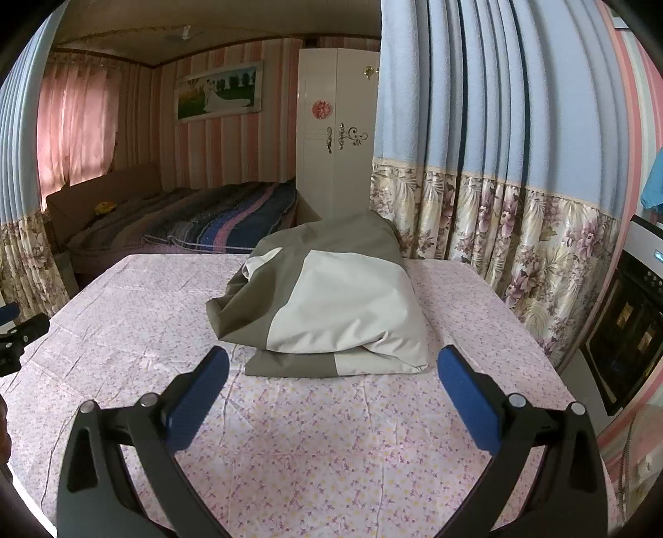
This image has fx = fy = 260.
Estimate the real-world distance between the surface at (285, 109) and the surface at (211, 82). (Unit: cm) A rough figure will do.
117 centimeters
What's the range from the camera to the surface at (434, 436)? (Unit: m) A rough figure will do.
0.22 meters
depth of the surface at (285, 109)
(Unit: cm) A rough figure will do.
267 centimeters
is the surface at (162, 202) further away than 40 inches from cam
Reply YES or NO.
YES
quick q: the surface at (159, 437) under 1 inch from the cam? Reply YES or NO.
NO
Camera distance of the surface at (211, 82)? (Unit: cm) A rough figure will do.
241 centimeters
